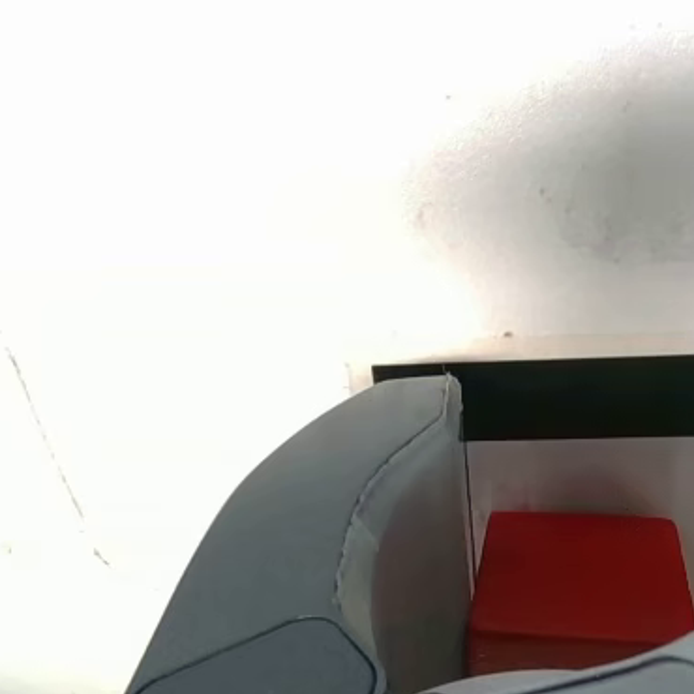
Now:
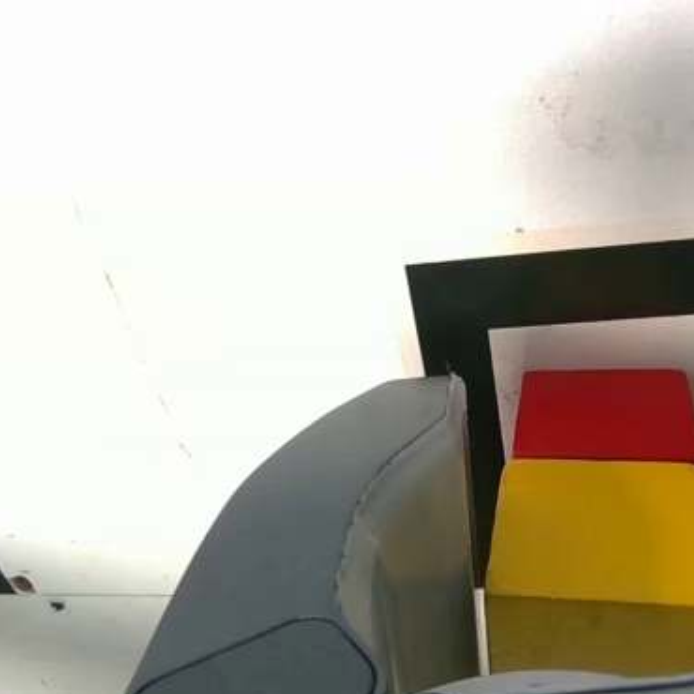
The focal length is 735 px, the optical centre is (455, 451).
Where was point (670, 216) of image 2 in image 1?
[682, 329]
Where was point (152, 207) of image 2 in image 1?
[72, 283]
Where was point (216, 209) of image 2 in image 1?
[150, 290]
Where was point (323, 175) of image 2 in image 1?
[281, 260]
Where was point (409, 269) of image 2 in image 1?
[376, 370]
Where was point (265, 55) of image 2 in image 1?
[217, 119]
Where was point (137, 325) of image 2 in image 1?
[48, 416]
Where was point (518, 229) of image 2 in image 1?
[507, 333]
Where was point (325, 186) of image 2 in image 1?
[282, 272]
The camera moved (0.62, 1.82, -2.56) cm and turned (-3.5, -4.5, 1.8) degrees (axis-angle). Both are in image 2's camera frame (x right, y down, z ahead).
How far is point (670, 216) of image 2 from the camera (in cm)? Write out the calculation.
Same point in image 1: (682, 329)
Lens distortion: small
With the camera's turn undone = (682, 329) rotated by (3.5, 4.5, -1.8) degrees = (745, 270)
Disparity in x = 745 - 670 = 75 px
Pixels from centre = 745 - 455 = 290 px
Depth = (focal length * move right - pixels from centre * move ahead) / disparity = (735 * 0.62 - 290 * (-2.56)) / 75 = (455.7 - (-742.4)) / 75 = 1198.1 / 75 = 16.0 cm
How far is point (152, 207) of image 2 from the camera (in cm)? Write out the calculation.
Same point in image 1: (72, 283)
Lens distortion: small
With the camera's turn undone = (72, 283) rotated by (3.5, 4.5, -1.8) degrees = (132, 253)
Disparity in y = 253 - 207 = 46 px
Pixels from centre = 253 - 451 = -198 px
Depth = (focal length * move down - pixels from centre * move ahead) / disparity = (735 * 1.82 - (-198) * (-2.56)) / 46 = (1337.7 - 506.88) / 46 = 830.82 / 46 = 18.1 cm
